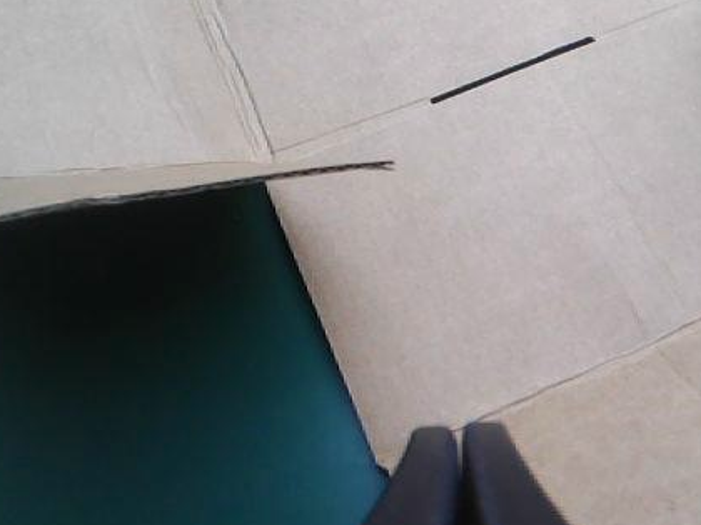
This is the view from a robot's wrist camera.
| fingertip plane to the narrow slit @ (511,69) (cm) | 17.4 |
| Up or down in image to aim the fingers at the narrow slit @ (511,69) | up |
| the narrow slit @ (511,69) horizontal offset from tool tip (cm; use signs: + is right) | 2.0 |
